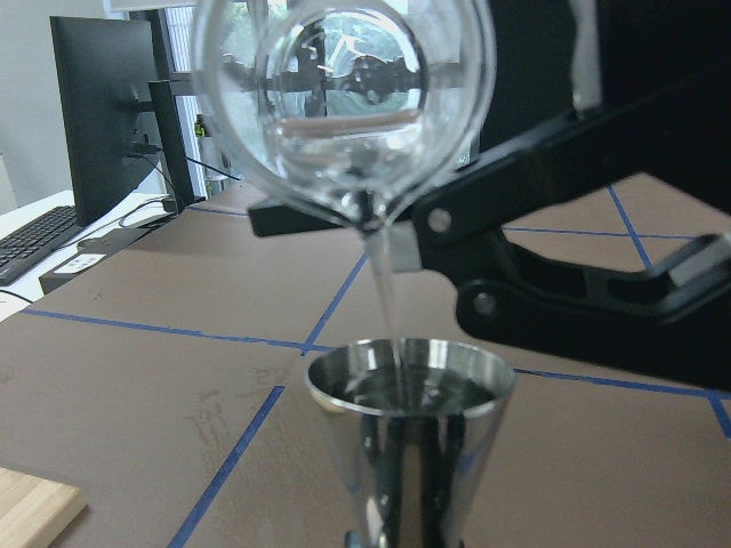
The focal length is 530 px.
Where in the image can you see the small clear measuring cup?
[343,102]

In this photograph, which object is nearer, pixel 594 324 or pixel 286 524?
pixel 594 324

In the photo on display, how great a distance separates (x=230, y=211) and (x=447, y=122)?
94.8 cm

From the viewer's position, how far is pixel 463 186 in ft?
0.381

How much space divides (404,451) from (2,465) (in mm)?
427

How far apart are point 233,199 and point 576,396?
2.670 ft

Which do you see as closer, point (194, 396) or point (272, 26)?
point (272, 26)

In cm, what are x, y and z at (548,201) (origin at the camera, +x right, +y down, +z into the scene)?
(3.8, -1.6, 11.0)

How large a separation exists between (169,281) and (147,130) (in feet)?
1.700

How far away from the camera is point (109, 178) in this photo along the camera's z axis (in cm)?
94.9

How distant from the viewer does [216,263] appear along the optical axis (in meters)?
0.806

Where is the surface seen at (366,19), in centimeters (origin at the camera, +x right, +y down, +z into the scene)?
(0.0, -5.8, 12.1)

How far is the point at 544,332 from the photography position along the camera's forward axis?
122 mm

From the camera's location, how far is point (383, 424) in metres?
0.174

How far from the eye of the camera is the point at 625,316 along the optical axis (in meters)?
0.115

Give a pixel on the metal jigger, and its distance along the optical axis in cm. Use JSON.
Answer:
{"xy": [406, 424], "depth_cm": 17.3}

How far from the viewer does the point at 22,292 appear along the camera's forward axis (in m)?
0.970

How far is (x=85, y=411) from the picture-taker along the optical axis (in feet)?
1.653

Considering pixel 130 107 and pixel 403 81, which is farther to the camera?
pixel 130 107
